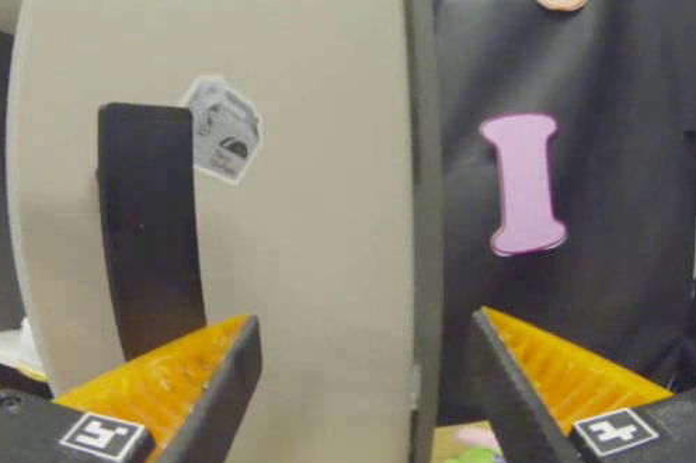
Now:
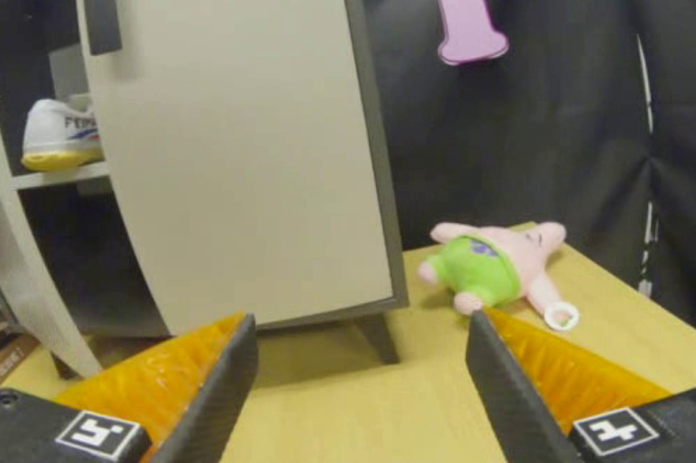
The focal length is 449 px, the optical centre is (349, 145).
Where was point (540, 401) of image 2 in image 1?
on the gripper
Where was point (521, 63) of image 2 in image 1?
[575, 251]
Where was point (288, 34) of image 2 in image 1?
[340, 322]
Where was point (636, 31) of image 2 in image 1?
out of view
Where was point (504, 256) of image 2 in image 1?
out of view
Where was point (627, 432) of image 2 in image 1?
on the gripper
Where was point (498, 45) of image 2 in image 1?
[555, 236]
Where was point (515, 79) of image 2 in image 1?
[566, 266]
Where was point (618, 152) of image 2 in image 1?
[653, 335]
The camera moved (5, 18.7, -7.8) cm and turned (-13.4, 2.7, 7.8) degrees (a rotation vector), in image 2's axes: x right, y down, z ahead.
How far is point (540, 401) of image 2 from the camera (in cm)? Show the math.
Match in image 1: it moves with the camera, so can't triangulate
Depth ≈ 8.3 cm
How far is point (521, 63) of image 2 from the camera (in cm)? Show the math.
Match in image 1: (575, 251)
Lens distortion: too large to triangulate
Depth ≈ 93.2 cm
